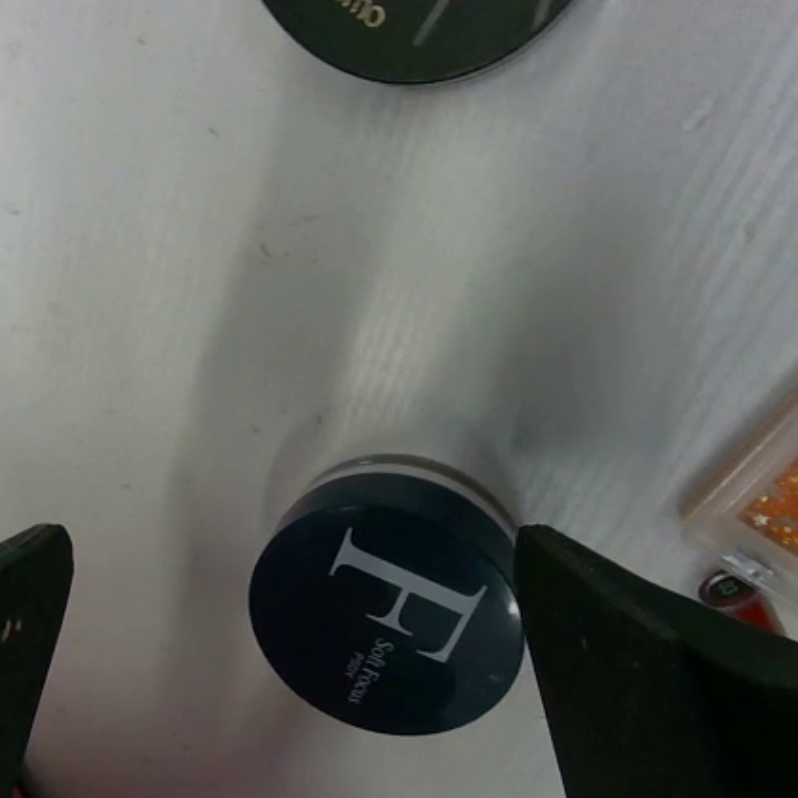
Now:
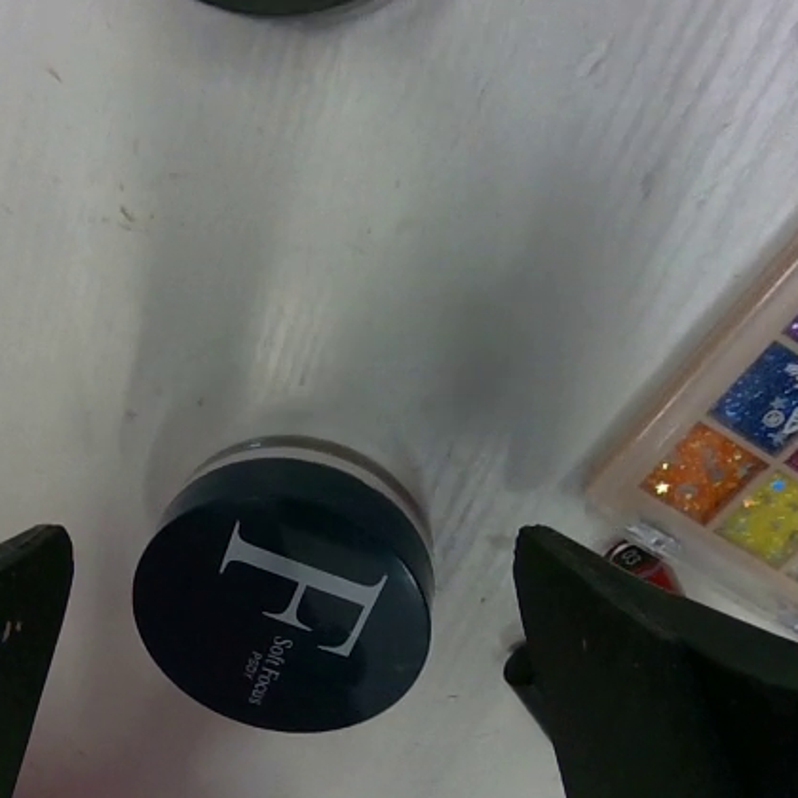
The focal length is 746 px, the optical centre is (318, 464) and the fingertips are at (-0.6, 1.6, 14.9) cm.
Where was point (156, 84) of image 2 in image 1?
[300, 140]
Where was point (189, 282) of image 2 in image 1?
[316, 311]
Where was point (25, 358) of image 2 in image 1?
[165, 376]
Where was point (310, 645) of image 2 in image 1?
[409, 649]
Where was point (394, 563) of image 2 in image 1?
[493, 575]
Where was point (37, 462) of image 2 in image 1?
[169, 470]
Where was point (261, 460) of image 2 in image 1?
[371, 474]
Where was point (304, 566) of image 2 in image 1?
[409, 573]
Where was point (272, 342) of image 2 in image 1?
[388, 368]
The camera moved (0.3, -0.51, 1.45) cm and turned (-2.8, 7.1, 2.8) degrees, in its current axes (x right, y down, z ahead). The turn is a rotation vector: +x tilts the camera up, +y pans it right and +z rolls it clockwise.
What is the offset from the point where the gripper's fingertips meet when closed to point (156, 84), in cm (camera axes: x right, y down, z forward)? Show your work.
Same point in image 1: (300, 140)
Lens distortion: small
Corrected for the turn = (300, 140) rotated by (2.8, -7.1, -2.8) degrees = (188, 95)
Disparity in x = 188 − 156 = 32 px
Pixels from centre = 188 − 318 = -130 px
Depth = (focal length × move right − pixels from centre × move ahead) / disparity = (746 × 0.3 − (-130) × 1.45) / 32 = (223.8 − (-188.5)) / 32 = 412.3 / 32 = 12.9 cm
Right of the camera = (x − centre x) × depth / focal length = (156 − 318) × 12.9 / 746 = -2.8 cm
Down from the camera = (y − centre y) × depth / focal length = (84 − 464) × 12.9 / 746 = -6.6 cm
Offset = (right, down, depth) − fingertips = (-2.8, -6.6, 12.9) − (-0.6, 1.6, 14.9) = (-2.2, -8.2, -2.0) cm
Between the fingers? no
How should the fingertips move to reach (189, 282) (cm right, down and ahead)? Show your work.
Same point in image 1: (316, 311)
Lens distortion: small
Corrected for the turn = (316, 311) rotated by (2.8, -7.1, -2.8) degrees = (214, 274)
Disparity in x = 214 − 189 = 25 px
Pixels from centre = 214 − 318 = -104 px
Depth = (focal length × move right − pixels from centre × move ahead) / disparity = (746 × 0.3 − (-104) × 1.45) / 25 = (223.8 − (-150.8)) / 25 = 374.6 / 25 = 15.0 cm
Right of the camera = (x − centre x) × depth / focal length = (189 − 318) × 15.0 / 746 = -2.6 cm
Down from the camera = (y − centre y) × depth / focal length = (282 − 464) × 15.0 / 746 = -3.7 cm
Offset = (right, down, depth) − fingertips = (-2.6, -3.7, 15.0) − (-0.6, 1.6, 14.9) = (-2.0, -5.3, 0.1) cm
Between the fingers? no
